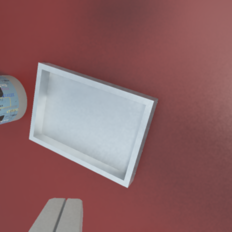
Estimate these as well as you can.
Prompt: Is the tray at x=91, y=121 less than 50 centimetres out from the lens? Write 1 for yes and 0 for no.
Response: 1

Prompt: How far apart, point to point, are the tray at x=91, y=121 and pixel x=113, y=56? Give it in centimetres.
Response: 8.5 centimetres

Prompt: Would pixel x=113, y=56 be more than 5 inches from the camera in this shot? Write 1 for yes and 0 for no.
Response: 1

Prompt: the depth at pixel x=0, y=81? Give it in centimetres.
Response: 29.2 centimetres

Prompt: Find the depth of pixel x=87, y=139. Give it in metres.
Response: 0.285 metres

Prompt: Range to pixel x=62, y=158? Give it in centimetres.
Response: 31.3 centimetres

